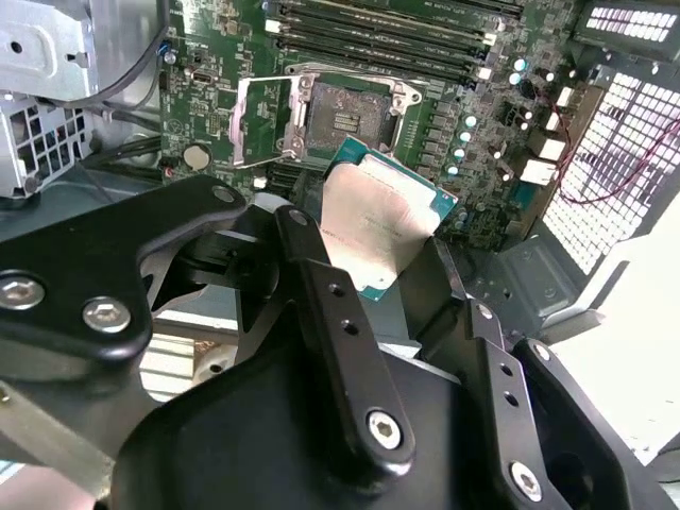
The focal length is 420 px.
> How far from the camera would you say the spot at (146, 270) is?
8.2 cm
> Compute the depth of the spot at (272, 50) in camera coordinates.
30.0 cm
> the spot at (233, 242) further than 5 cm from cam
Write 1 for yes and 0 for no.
1
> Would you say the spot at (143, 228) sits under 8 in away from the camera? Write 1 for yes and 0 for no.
1
